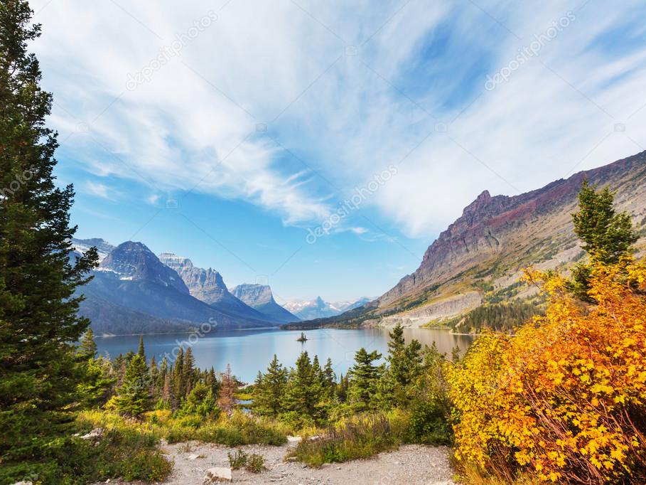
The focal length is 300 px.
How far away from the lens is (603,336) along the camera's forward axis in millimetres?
5642

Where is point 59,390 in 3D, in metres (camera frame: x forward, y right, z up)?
(9.48, -8.69, -4.88)

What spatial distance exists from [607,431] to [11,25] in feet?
72.5

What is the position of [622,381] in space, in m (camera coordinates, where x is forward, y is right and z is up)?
(5.06, 4.90, -2.28)

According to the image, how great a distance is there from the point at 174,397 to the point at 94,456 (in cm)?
5073

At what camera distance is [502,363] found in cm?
758

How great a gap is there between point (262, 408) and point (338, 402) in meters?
11.3

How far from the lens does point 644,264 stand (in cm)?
631

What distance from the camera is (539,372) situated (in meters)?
6.47

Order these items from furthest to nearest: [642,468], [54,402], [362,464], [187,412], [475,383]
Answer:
[187,412]
[362,464]
[54,402]
[475,383]
[642,468]

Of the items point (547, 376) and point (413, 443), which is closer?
point (547, 376)

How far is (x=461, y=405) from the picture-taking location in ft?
27.4

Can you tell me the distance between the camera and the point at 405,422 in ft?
46.2

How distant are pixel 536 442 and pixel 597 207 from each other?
33.5 meters

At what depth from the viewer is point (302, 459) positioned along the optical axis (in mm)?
12124

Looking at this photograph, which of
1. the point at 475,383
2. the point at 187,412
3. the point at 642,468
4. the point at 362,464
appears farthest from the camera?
the point at 187,412

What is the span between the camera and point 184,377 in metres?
58.1

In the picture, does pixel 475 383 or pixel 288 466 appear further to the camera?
pixel 288 466

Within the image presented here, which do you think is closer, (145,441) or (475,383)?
(475,383)

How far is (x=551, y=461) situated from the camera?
631 cm

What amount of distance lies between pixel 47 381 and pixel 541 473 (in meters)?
13.4

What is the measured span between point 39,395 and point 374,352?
32482 millimetres

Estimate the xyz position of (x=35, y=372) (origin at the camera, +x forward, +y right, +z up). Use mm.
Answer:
(8962, -8975, -4068)
